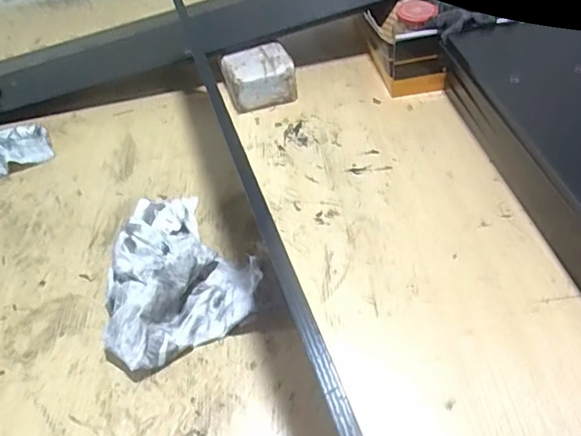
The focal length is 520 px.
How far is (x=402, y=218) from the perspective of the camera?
2.191 ft

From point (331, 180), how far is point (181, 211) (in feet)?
0.716

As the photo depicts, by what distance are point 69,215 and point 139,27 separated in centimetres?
44.4

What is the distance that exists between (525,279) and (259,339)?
307mm

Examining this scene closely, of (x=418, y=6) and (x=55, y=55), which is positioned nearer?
(x=418, y=6)

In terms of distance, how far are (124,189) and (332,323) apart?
0.383 metres

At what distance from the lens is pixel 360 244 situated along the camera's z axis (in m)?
0.643

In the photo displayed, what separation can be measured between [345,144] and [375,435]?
1.461ft

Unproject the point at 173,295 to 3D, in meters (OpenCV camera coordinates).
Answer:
(-0.128, 0.085, 0.564)

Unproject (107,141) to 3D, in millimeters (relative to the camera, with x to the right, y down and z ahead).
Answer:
(-301, -126, 847)

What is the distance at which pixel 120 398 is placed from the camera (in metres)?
0.527

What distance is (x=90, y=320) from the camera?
0.599m

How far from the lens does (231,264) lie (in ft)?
2.113

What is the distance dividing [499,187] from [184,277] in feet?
1.412

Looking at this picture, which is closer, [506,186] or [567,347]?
[567,347]

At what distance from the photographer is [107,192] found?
2.476 feet

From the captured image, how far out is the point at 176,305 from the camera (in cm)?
58.0

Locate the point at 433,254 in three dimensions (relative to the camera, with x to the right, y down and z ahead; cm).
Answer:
(17.2, 4.4, 62.0)

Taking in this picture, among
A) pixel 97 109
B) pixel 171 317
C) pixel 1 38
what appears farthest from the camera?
pixel 1 38

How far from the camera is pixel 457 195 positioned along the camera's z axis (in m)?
0.691

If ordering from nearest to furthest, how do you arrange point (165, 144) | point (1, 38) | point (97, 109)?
point (165, 144) < point (97, 109) < point (1, 38)

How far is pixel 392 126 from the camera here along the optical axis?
81.5 cm
